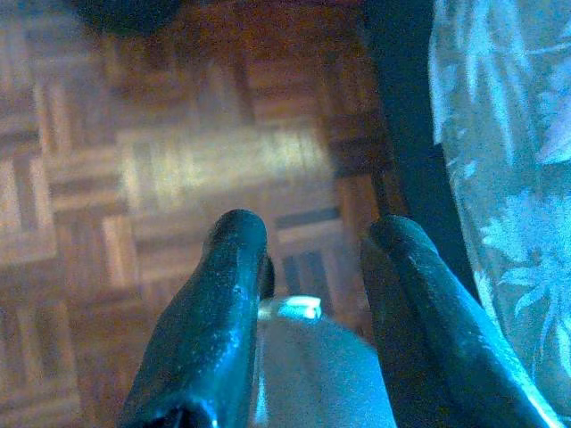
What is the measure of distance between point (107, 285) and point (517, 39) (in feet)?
2.163

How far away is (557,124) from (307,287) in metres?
0.441

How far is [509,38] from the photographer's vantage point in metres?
0.375

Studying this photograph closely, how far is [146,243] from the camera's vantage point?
0.620 m

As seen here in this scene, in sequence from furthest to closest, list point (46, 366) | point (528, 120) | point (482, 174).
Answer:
point (46, 366) > point (482, 174) > point (528, 120)

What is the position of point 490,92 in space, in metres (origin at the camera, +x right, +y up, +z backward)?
(0.225, 0.136, -0.402)

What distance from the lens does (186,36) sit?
0.654 metres

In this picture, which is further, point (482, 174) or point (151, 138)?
point (151, 138)

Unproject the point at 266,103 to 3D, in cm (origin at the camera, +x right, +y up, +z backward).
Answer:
(-3.9, 20.2, -66.4)

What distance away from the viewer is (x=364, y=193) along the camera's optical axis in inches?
26.51

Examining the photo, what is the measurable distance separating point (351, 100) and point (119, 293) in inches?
21.17

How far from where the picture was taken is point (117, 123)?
63.0cm

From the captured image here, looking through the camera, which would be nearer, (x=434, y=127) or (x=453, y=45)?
(x=453, y=45)

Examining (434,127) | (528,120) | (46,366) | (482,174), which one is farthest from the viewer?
(46,366)

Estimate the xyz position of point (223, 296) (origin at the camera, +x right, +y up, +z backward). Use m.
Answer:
(-0.011, -0.014, -0.061)

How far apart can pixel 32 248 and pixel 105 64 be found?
33.7 centimetres

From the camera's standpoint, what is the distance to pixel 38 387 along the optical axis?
58.3cm

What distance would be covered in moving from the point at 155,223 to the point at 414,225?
0.592 m

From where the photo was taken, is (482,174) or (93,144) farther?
(93,144)

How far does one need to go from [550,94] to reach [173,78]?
0.561 meters

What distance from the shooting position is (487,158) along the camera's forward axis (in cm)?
42.1

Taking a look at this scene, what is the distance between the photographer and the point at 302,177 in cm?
66.2

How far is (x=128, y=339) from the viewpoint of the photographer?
60.4cm
